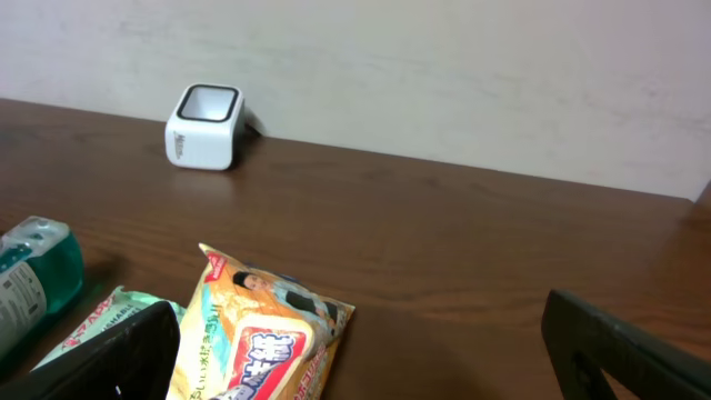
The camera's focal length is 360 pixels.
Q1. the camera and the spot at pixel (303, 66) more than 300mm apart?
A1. yes

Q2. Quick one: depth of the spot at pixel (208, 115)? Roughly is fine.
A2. 478mm

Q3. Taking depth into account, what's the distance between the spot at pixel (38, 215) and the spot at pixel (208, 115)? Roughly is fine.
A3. 214mm

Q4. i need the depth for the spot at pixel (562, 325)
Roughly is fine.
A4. 86mm

